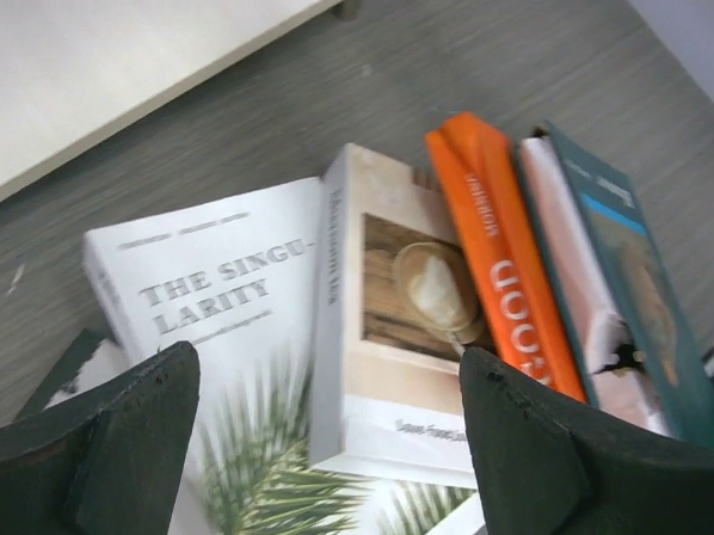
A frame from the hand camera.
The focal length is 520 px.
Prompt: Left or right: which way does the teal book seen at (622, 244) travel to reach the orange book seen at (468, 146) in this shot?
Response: left

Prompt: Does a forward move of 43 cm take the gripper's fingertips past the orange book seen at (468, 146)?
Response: yep

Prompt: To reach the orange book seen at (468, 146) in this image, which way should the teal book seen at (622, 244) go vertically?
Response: up

